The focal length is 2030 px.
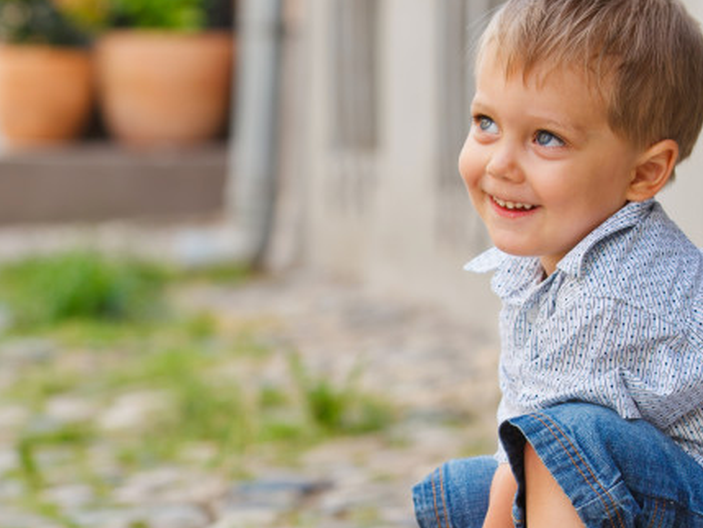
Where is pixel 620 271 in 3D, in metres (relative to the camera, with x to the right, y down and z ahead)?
(0.30, 0.01, 2.27)

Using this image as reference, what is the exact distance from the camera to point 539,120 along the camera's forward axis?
229cm

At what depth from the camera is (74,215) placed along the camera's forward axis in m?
9.61

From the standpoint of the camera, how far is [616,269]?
227 cm

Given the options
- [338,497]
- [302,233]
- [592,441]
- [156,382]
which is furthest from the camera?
[302,233]

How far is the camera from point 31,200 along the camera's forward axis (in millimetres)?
9569

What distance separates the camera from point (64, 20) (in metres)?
9.52

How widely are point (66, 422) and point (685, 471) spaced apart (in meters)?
3.18

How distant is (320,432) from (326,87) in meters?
3.06

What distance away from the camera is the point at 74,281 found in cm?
684

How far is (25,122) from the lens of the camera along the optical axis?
971 centimetres

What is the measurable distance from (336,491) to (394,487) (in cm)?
12

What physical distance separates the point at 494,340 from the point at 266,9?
2517 millimetres

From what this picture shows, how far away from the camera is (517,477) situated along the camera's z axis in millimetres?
2249

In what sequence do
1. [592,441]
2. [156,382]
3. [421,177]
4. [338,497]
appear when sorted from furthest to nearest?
[421,177] → [156,382] → [338,497] → [592,441]

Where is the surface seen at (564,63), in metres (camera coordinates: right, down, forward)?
(0.23, -0.22, 2.26)

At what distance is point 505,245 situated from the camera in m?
2.32

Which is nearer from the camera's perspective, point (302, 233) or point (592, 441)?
point (592, 441)

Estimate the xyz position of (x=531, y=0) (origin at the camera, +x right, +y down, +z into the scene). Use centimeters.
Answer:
(20, -29, 230)

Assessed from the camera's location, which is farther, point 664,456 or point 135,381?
point 135,381

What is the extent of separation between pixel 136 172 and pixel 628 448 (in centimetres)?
751

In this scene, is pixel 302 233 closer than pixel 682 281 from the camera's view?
No

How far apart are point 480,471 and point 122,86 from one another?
7.24m
